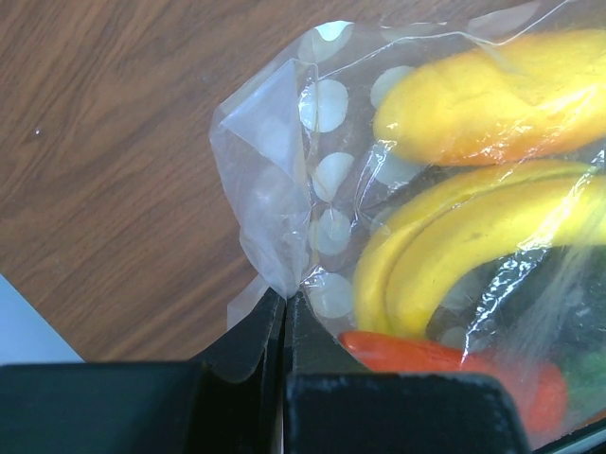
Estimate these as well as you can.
Input: please estimate depth for pixel <364, 111>
Use inches. Roughly is fine. Leave out the unit.
Output: 8
Input: What's the distance to pixel <193, 239> from the camera position, in inches? Roughly is fine. Leave out the unit.
Output: 10
Input: What distance separates pixel <364, 111> from pixel <540, 180>, in inches? Roughly is fine. Leave out the unit.
Output: 4
Input: What distance separates pixel <319, 357> from the camera, in inches? Roughly is fine. Leave out the unit.
Output: 3
Input: Depth estimate for pixel <540, 180>, please. Use inches. Roughly is fine. Leave out the unit.
Output: 7
Input: what depth is pixel <105, 358> at
Use inches. Roughly is fine. Leave out the unit.
Output: 11
Input: Depth to pixel <152, 342>, please. Use inches. Roughly is fine. Leave out the unit.
Output: 11
